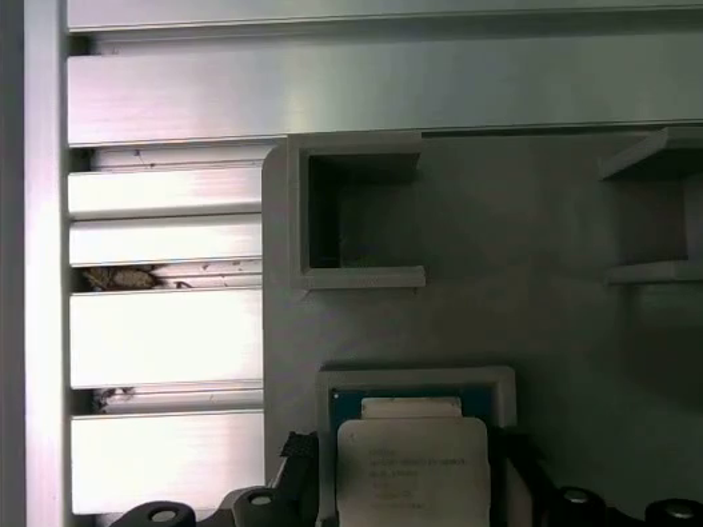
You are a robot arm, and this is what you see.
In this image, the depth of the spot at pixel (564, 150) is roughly 0.17 m.
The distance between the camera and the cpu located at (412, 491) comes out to 0.14 m.
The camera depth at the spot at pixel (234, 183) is 0.18 m.
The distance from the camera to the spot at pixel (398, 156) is 0.13 m.
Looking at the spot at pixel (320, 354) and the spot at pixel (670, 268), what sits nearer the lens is the spot at pixel (670, 268).
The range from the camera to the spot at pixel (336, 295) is 0.17 m.
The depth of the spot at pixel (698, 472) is 0.16 m.
